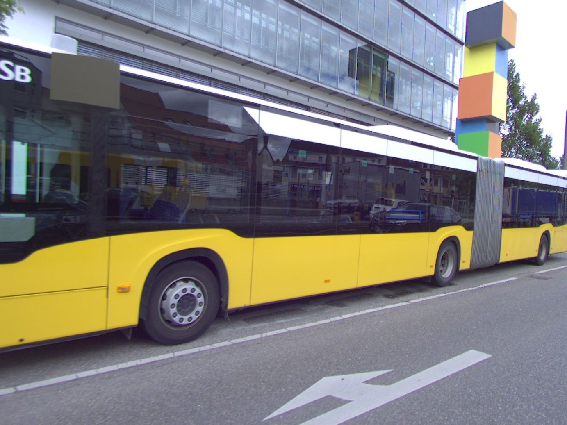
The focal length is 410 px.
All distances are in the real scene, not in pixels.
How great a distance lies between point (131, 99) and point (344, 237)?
3.52m

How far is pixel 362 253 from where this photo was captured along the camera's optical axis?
6503 mm

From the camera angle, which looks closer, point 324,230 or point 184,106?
point 184,106

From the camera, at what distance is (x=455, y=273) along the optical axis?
8.49m

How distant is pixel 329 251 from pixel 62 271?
11.4 feet

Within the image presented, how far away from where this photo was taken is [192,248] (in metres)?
4.64

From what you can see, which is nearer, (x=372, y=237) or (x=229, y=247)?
(x=229, y=247)

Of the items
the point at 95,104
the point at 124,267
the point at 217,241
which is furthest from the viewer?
the point at 217,241

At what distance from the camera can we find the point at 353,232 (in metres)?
6.25

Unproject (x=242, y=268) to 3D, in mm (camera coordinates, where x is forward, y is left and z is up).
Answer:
(5052, 504, -662)

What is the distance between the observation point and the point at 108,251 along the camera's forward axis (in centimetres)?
408

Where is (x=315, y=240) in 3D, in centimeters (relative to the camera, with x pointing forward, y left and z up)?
(581, -47, -39)

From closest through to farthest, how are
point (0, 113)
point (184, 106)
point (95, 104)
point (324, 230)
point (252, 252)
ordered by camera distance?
point (0, 113) < point (95, 104) < point (184, 106) < point (252, 252) < point (324, 230)

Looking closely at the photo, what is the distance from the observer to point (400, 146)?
22.9ft

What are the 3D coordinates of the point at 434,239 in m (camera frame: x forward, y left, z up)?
(7.85, -2.97, -0.51)

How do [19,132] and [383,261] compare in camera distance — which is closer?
[19,132]

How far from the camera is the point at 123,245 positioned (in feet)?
13.6

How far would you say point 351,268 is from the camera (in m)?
6.38

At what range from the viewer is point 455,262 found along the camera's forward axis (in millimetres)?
8587

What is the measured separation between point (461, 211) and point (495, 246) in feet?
5.42

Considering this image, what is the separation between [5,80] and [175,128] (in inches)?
59.1

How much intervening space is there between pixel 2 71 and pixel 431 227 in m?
7.00

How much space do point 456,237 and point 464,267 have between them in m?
0.83
